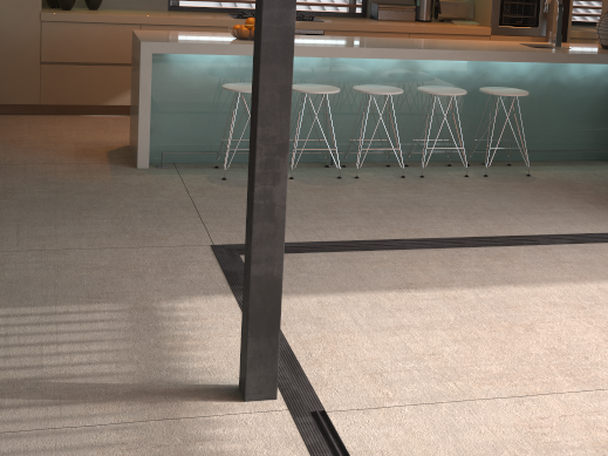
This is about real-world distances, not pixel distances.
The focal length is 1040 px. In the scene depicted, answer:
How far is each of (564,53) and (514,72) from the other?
411mm

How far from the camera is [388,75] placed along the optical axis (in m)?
7.81

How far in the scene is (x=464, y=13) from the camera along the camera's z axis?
10229 mm

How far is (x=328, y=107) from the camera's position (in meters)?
7.77

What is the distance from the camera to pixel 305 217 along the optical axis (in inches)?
251

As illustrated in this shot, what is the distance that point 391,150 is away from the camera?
788 centimetres

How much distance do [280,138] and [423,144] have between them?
447cm

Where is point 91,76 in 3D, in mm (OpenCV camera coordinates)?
(-1864, -1332, 9156)

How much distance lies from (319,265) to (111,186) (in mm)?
1934

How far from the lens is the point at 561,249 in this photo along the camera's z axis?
603cm

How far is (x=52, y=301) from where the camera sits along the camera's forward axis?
4.84 metres

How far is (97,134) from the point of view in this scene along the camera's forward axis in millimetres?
8492

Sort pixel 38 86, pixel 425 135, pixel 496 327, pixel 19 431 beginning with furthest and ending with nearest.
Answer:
pixel 38 86, pixel 425 135, pixel 496 327, pixel 19 431

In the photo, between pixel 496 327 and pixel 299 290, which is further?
pixel 299 290

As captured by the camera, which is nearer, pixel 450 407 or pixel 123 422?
pixel 123 422

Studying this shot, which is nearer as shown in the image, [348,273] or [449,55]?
[348,273]

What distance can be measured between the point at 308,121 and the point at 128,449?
4494 millimetres

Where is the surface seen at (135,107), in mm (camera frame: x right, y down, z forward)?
(-1228, -881, 7589)

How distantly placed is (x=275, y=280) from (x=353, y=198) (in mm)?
3076

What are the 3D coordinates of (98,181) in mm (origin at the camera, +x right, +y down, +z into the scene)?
(-1360, -319, 7010)

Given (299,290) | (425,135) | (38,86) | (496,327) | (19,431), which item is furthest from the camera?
(38,86)

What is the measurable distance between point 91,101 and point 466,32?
3.58 meters

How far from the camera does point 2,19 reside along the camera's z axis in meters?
8.84
